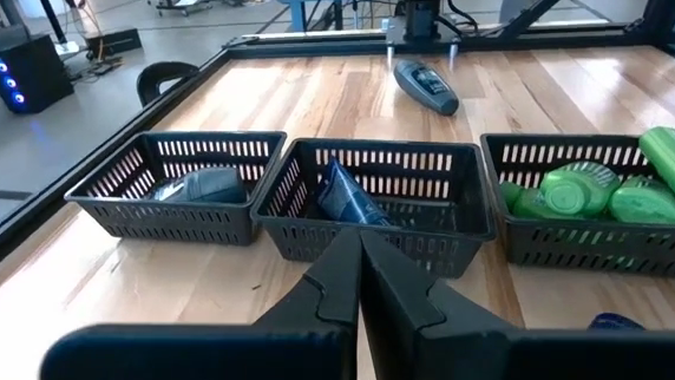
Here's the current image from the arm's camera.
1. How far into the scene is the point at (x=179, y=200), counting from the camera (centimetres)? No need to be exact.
31 cm
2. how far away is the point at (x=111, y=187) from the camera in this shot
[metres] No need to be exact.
0.34 m
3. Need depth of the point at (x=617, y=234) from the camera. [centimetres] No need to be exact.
24 cm
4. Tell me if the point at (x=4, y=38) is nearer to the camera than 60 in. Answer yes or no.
no
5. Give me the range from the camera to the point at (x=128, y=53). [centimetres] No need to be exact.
461 cm
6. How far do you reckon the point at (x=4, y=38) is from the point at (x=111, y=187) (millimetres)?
4170 mm
